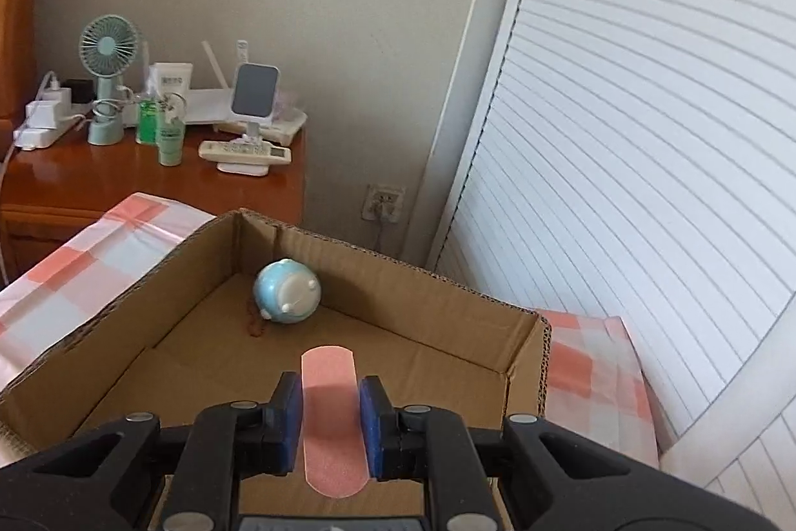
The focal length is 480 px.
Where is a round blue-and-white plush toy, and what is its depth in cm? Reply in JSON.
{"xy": [288, 290], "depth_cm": 32.9}
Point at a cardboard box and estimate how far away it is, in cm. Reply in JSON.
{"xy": [173, 349], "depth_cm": 31.7}
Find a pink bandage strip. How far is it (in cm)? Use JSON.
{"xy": [331, 428], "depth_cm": 13.7}
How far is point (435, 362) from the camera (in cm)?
35.1
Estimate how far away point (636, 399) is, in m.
0.357
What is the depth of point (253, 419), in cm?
10.5
